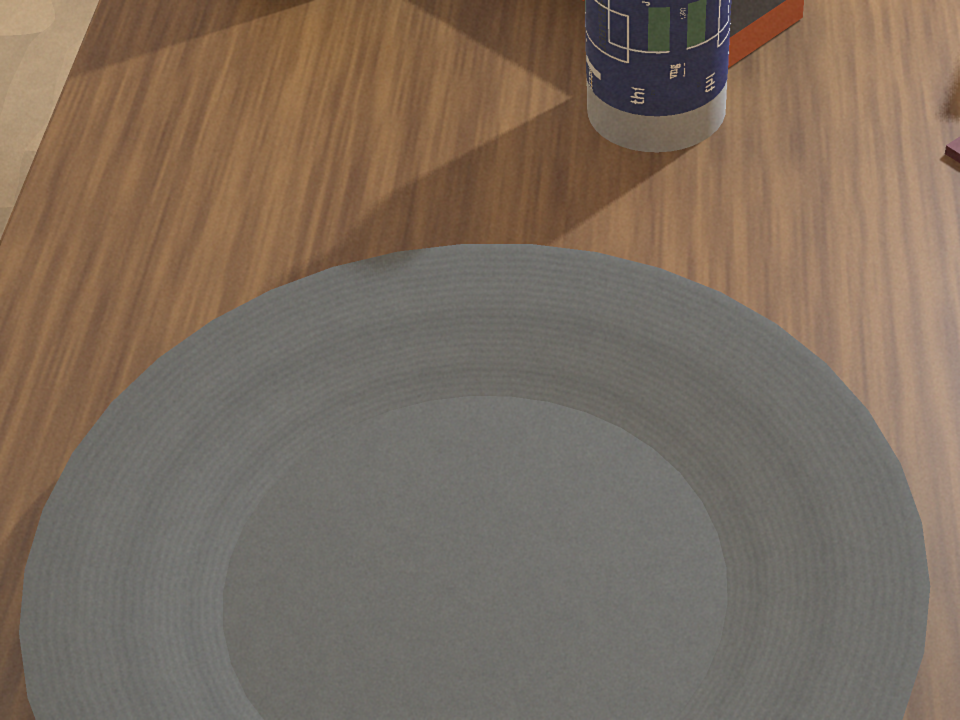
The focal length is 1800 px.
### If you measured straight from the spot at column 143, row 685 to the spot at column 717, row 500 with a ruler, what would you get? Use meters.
Straight line: 0.157 m.

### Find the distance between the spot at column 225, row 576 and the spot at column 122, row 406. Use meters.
I get 0.060 m.

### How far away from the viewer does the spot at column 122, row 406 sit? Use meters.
0.500 m.

